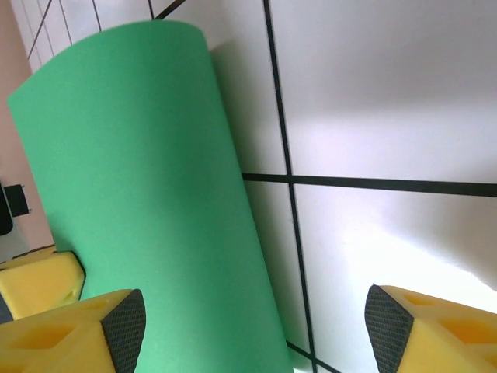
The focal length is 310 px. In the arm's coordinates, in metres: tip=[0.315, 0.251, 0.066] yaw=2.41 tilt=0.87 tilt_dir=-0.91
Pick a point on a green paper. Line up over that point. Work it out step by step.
Green paper: at (121, 123)
Where the gripper would land: (354, 243)
Gap right in the image: about -0.075 m
Gap up in the image: about 0.049 m
Image right, in the arm's axes = (cos(yaw), sin(yaw)) = (cos(2.41), sin(2.41)) = (-0.744, 0.668)
Image up, in the arm's axes = (-sin(yaw), cos(yaw)) = (-0.668, -0.744)
Move = gap right * image right + gap up * image up = -0.075 * (-0.744, 0.668) + 0.049 * (-0.668, -0.744) = (0.023, -0.087) m
Goal = tip + move = (0.315, 0.251) + (0.023, -0.087) = (0.338, 0.164) m
Length of the move = sqrt(0.023^2 + (-0.087)^2) = 0.090 m
Already lined up (within 0.02 m)? 0.090 >= 0.02, so no
